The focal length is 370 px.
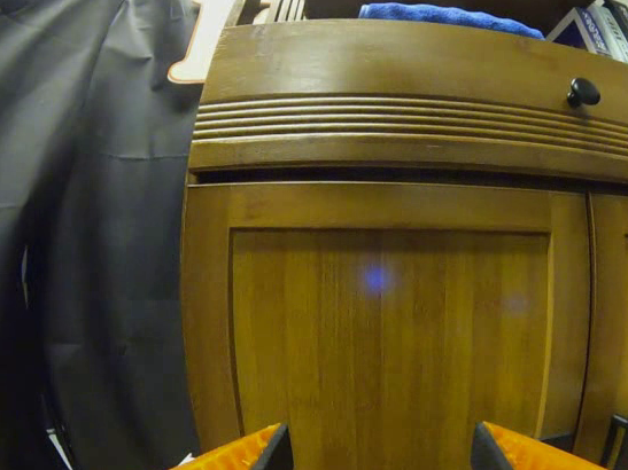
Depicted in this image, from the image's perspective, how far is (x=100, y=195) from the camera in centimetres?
57.3

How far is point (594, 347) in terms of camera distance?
18.7 centimetres

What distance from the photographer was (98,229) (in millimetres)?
565

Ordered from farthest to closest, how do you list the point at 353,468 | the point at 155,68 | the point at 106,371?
the point at 155,68 → the point at 106,371 → the point at 353,468

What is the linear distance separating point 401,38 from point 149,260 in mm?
559

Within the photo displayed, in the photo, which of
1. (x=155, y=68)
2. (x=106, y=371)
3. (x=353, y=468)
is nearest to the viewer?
(x=353, y=468)

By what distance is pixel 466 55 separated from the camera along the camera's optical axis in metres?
0.233

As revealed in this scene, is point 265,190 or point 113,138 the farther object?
point 113,138

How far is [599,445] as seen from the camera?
0.169 metres

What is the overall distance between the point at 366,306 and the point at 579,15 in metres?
0.635

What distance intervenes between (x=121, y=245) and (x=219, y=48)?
0.469 m

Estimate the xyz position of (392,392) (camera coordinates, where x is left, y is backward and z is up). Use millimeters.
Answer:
(-44, -200, -109)

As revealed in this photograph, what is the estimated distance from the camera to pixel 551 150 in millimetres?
206

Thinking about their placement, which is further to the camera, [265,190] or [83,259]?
[83,259]

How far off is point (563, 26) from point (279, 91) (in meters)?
0.588

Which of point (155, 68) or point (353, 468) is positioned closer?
point (353, 468)

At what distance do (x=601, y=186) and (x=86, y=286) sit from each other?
69.4cm

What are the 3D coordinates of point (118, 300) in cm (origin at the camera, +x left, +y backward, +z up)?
(34.9, -57.4, -12.1)

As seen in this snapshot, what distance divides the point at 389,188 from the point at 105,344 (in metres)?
0.582

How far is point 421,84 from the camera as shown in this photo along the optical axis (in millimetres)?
228

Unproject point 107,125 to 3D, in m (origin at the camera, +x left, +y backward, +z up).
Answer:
(0.398, -0.588, 0.236)

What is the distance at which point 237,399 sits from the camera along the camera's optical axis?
0.199 m

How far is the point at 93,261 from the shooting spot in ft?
1.810
